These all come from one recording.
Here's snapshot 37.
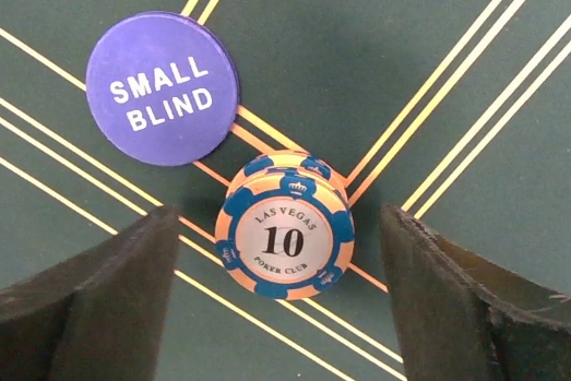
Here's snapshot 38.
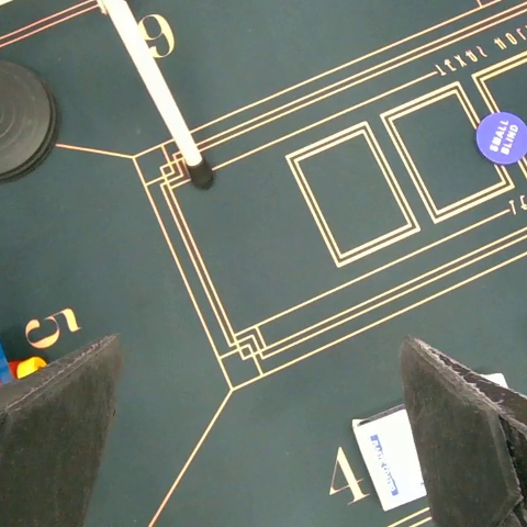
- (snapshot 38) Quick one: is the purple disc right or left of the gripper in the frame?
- Right.
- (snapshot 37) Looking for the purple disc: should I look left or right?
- Left.
